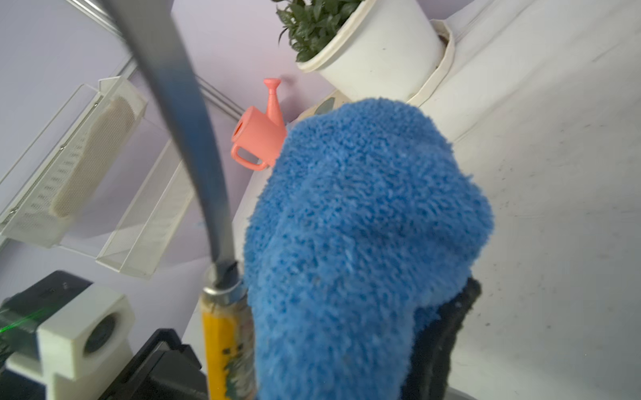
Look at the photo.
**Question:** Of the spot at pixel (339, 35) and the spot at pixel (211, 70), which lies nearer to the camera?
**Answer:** The spot at pixel (339, 35)

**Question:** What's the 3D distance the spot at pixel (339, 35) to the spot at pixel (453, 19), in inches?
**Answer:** ~8.5 inches

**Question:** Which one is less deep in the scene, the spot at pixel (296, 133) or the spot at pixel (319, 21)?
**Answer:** The spot at pixel (296, 133)

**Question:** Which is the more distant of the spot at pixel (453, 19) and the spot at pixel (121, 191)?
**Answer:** The spot at pixel (121, 191)

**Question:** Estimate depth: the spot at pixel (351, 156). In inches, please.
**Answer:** ~2.6 inches

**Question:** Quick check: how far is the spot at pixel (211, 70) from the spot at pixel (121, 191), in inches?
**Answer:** ~14.3 inches

